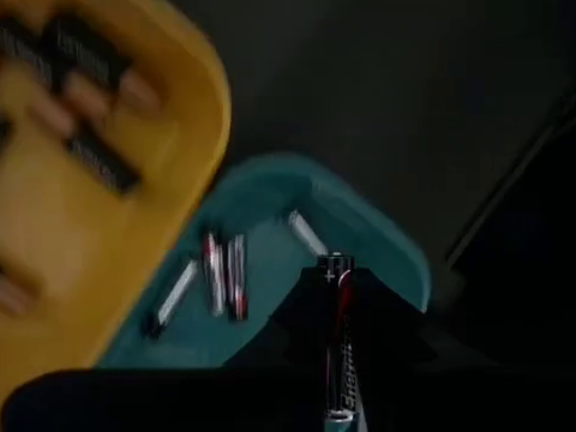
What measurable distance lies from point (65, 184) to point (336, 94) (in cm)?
14.0

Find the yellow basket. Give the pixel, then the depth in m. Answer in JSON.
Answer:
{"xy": [168, 120], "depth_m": 0.172}

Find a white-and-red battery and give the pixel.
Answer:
[337, 342]

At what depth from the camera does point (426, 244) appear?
0.834 ft

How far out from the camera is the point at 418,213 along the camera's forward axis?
24.6cm

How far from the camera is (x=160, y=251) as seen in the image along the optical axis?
0.462ft

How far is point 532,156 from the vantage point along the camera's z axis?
26.7cm

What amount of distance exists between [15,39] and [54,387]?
15.6 centimetres

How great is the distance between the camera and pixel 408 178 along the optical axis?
23.8 cm

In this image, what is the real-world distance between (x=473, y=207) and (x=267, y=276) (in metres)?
0.149

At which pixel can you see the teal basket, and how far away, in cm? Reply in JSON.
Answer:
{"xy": [390, 240], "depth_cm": 17.1}

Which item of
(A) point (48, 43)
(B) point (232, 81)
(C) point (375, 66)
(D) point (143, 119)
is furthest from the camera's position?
(C) point (375, 66)

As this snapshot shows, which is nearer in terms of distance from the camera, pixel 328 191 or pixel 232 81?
pixel 328 191

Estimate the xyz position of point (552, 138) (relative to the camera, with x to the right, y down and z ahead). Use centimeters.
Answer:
(18.9, -5.5, 27.2)

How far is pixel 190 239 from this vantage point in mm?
196

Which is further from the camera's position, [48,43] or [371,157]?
[371,157]

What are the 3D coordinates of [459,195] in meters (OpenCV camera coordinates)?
(0.114, -0.014, 0.255)

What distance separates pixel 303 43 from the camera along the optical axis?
0.653 feet

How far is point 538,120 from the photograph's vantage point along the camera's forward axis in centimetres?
26.2
